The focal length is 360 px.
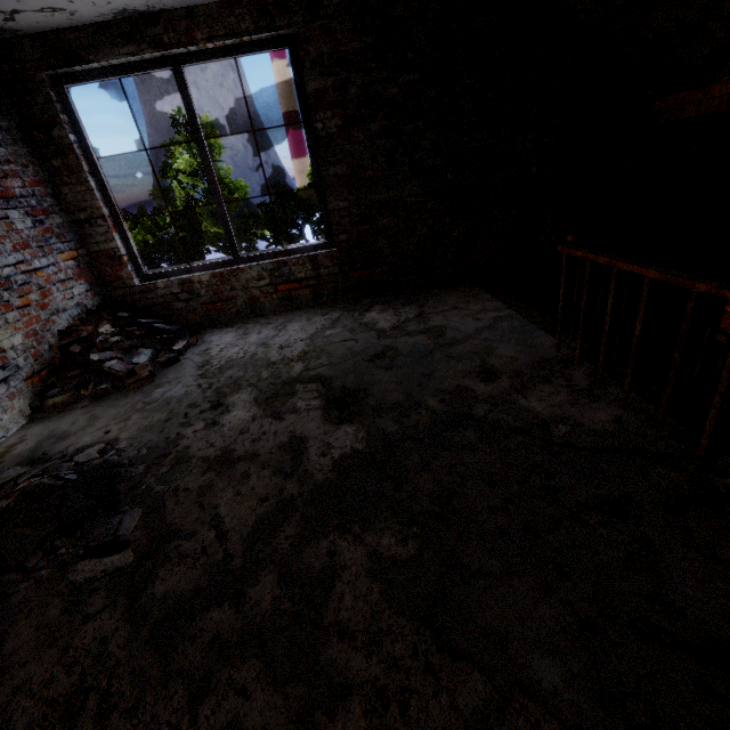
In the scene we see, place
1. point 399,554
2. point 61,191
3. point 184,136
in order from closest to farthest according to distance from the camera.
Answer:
point 399,554, point 61,191, point 184,136

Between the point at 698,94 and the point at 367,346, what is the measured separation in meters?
4.22

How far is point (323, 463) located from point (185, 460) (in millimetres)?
971

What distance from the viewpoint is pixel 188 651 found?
136 centimetres

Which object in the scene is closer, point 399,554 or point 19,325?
point 399,554

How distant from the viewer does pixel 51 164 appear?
4039mm

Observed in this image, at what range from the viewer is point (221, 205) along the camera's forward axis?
176 inches

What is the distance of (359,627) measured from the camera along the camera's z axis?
1.34 meters

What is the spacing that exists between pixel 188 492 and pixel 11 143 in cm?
420

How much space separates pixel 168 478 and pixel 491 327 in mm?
2922

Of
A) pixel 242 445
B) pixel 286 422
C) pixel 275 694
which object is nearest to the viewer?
pixel 275 694

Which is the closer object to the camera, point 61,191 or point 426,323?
point 426,323

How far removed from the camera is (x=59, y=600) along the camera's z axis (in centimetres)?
164

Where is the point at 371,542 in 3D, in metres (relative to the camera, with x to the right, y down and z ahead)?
(0.03, 0.80, 1.65)

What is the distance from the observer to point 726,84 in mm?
3441

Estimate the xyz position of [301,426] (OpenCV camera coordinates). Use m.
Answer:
(-0.44, 0.43, 2.55)

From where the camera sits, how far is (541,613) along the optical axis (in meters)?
1.29

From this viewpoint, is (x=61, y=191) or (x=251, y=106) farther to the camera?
(x=251, y=106)

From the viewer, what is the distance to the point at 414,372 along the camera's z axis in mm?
2967

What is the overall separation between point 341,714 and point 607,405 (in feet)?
6.81

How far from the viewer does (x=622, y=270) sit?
9.00ft

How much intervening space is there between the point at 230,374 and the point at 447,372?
6.66 ft

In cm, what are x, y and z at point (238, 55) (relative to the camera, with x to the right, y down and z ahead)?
(-133, -328, 386)
